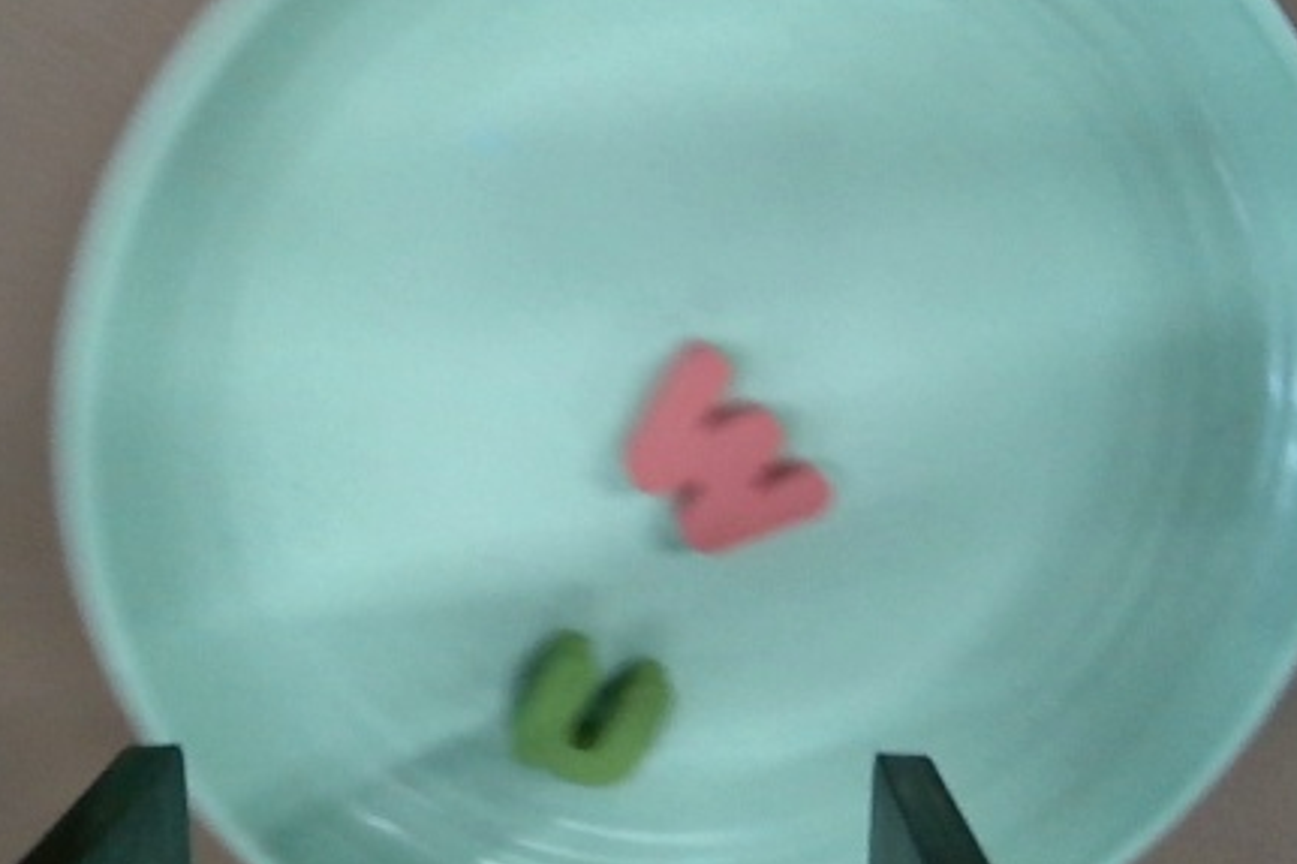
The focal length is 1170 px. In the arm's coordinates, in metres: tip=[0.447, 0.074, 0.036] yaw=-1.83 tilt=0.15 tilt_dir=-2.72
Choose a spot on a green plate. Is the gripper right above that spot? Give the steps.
Green plate: pixel (820, 64)
Where the gripper would land: (529, 659)
Gap right in the image: about 0.048 m
Gap up in the image: about 0.097 m
Image right, in the arm's axes = (cos(yaw), sin(yaw)) = (cos(-1.83), sin(-1.83)) = (-0.256, -0.967)
Image up, in the arm's axes = (-sin(yaw), cos(yaw)) = (0.967, -0.256)
Move = gap right * image right + gap up * image up = 0.048 * (-0.256, -0.967) + 0.097 * (0.967, -0.256) = (0.082, -0.071) m
New position = tip + move = (0.447, 0.074) + (0.082, -0.071) = (0.529, 0.003) m
Distance to move = sqrt(0.082^2 + (-0.071)^2) = 0.108 m
Lined up (within 0.02 m)? 0.108 >= 0.02, so no
